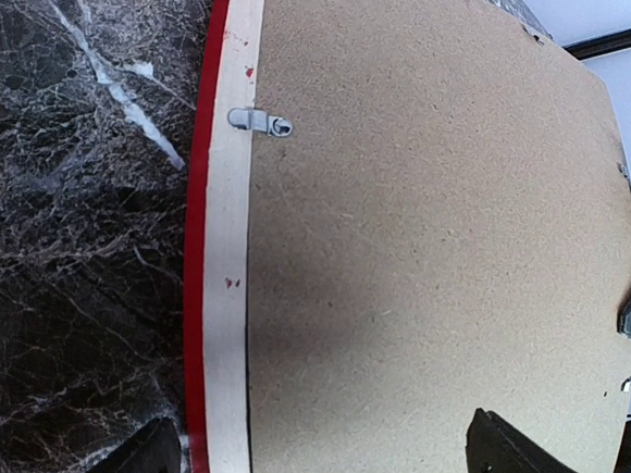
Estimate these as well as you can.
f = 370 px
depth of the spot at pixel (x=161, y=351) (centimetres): 11.8
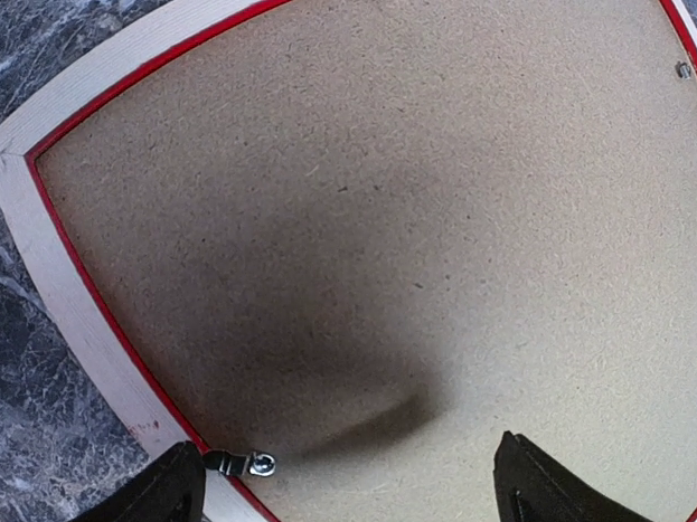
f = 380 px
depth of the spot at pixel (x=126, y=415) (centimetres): 9.0
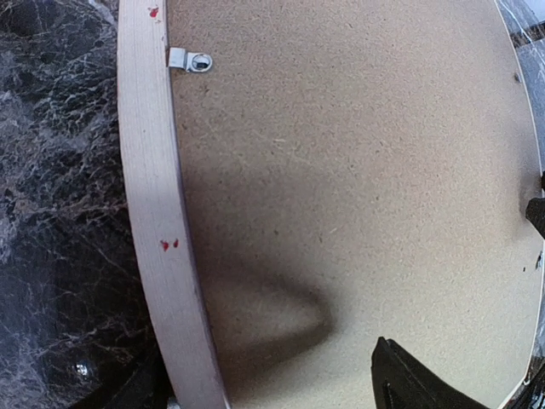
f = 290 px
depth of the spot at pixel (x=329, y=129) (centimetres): 10.8
